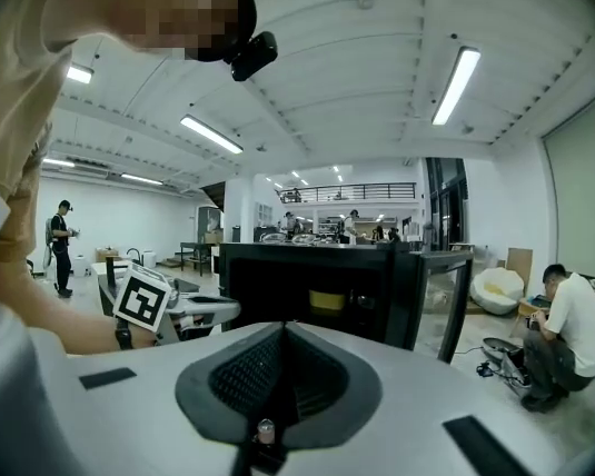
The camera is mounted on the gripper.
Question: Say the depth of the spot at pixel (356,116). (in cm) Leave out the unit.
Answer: 219.6

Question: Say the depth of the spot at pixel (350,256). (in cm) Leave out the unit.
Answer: 28.1

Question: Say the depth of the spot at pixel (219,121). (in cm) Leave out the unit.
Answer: 225.5

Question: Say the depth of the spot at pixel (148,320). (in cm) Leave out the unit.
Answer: 15.6

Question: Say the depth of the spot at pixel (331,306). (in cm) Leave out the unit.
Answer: 43.2

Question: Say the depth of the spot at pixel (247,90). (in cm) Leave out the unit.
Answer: 149.7

